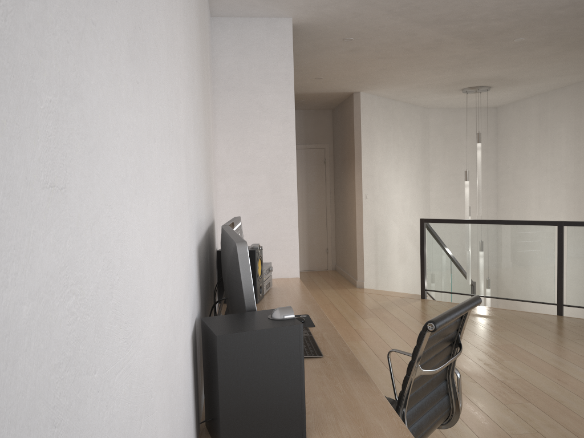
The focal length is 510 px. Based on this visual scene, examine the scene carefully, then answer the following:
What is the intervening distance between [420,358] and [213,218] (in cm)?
157

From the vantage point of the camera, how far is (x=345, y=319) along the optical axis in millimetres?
5437

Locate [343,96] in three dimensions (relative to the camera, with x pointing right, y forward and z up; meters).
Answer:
(0.72, 7.16, 1.74)

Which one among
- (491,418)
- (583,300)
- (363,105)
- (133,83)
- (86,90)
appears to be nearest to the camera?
(86,90)

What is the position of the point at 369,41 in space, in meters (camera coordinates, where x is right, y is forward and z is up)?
(0.69, 4.47, 1.56)

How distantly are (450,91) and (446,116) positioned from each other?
65.9 inches

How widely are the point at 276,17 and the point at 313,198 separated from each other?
193 inches

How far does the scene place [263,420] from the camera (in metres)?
1.35

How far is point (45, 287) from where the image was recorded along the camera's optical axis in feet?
1.10

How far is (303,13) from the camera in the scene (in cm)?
367

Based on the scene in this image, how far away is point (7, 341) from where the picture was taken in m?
0.28

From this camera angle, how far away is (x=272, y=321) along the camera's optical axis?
1.41m

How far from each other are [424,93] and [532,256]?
9.29 feet

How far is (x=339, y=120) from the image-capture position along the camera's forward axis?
25.9 ft

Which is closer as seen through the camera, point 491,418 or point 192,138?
point 192,138

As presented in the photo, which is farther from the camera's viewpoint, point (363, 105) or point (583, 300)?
point (363, 105)

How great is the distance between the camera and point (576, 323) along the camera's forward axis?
5.05 metres

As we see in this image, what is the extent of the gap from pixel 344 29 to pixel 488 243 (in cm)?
308

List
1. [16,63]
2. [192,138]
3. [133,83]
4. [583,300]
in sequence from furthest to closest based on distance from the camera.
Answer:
[583,300]
[192,138]
[133,83]
[16,63]

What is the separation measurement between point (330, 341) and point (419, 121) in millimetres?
6727

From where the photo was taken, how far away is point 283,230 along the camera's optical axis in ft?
12.6

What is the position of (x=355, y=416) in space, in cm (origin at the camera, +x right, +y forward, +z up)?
(19, 153, -60)

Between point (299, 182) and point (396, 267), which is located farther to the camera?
point (299, 182)
